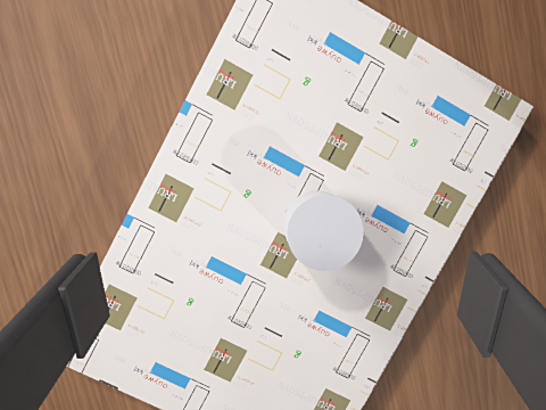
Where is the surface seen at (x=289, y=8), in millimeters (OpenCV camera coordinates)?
(8, -97, 198)

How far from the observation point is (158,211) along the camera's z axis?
0.675 feet

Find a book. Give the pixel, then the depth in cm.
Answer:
[234, 187], 20.6 cm

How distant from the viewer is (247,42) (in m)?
0.199

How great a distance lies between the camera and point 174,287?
0.689 feet

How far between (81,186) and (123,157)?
28mm

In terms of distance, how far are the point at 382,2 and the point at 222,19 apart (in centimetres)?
8.9

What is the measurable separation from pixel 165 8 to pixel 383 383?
0.250 meters

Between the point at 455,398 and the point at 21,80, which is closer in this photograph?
the point at 21,80

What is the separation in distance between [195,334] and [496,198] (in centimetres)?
18.9

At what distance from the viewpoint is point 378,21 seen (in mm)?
200

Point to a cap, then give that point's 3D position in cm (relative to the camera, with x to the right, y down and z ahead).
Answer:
[322, 230], at (2.2, 1.2, 18.0)

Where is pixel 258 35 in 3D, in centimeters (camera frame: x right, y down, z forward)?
(-0.7, -8.4, 19.9)

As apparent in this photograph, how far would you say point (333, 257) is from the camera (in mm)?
182

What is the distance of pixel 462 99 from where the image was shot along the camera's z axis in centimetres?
20.5

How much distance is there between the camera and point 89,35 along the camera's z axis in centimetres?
21.6

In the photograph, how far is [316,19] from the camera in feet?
0.652
